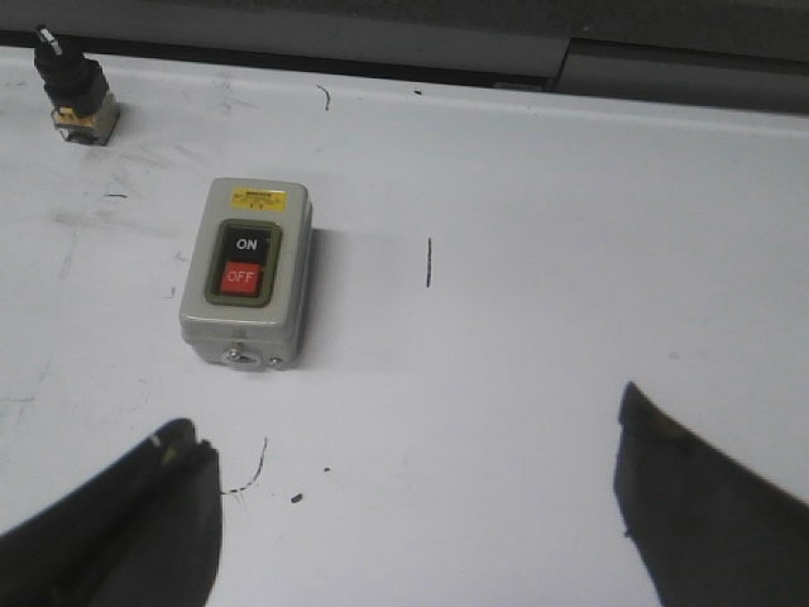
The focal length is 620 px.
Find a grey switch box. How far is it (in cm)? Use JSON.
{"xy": [243, 296], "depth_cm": 31.5}
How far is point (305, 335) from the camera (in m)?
0.364
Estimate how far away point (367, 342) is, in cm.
36.4
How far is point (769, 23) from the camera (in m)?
0.413
